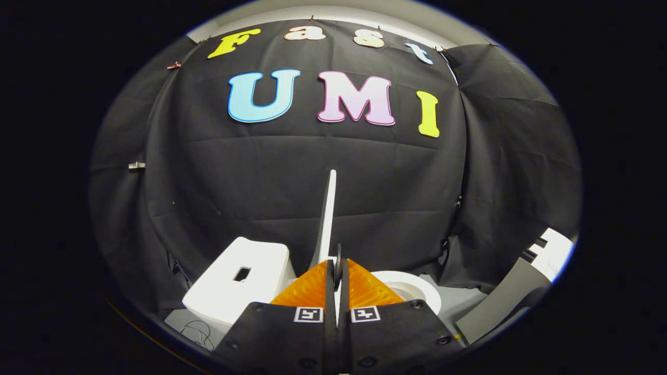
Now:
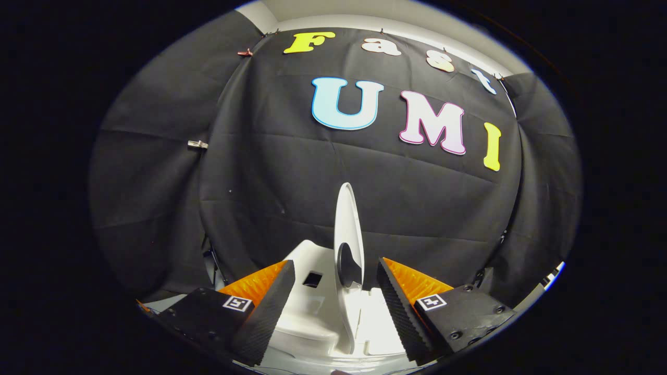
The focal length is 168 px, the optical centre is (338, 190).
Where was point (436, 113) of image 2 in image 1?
[358, 88]
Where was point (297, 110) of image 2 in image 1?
[215, 112]
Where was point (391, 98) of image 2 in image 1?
[308, 81]
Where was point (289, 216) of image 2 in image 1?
[227, 216]
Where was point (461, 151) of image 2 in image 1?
[390, 121]
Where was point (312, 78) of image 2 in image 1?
[230, 77]
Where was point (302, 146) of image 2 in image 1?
[223, 146]
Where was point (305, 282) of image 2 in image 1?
[236, 278]
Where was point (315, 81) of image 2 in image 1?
[231, 80]
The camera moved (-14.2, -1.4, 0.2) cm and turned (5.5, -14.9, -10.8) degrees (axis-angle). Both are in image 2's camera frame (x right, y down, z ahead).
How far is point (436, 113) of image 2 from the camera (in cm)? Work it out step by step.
Same point in image 1: (358, 88)
Lens distortion: too large to triangulate
Estimated depth ≈ 71.5 cm
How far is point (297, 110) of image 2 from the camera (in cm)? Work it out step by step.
Same point in image 1: (215, 112)
Lens distortion: too large to triangulate
Estimated depth ≈ 74.7 cm
